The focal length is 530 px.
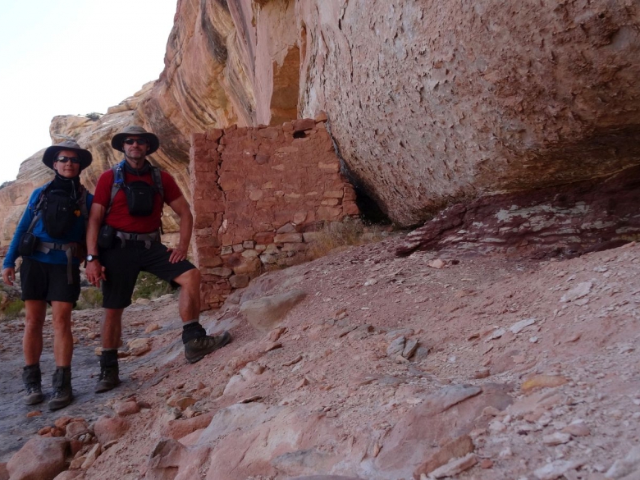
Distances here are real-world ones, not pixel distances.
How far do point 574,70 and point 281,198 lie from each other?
312cm

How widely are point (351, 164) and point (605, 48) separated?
3.12 m

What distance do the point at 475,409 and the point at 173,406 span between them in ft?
4.72

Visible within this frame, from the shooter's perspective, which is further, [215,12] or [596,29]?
[215,12]

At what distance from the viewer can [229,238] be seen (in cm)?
506

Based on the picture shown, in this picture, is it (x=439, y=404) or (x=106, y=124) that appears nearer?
(x=439, y=404)

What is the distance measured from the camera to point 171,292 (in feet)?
32.5

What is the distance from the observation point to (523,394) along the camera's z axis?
1363mm

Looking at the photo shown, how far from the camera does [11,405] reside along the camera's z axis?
3.09 m

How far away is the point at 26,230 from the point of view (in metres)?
3.08

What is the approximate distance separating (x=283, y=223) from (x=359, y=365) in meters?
3.22

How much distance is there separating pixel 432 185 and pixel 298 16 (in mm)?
2850

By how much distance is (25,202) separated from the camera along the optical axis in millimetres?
20015

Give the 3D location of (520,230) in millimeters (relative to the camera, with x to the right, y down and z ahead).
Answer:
(1316, -59, 3560)

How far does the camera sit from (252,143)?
5.20 m

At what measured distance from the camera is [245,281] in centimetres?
505

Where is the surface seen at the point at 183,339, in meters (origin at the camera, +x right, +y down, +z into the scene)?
(-0.84, 0.61, 3.26)

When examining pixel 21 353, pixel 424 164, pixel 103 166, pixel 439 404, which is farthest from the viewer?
pixel 103 166

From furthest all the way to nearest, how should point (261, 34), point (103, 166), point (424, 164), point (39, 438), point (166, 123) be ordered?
point (103, 166)
point (166, 123)
point (261, 34)
point (424, 164)
point (39, 438)

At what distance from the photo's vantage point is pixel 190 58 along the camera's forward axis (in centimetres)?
1009

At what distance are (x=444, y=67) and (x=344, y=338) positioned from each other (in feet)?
5.50

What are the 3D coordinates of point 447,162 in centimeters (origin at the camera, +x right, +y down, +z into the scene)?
(89, -54, 375)

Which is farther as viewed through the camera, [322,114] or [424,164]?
[322,114]
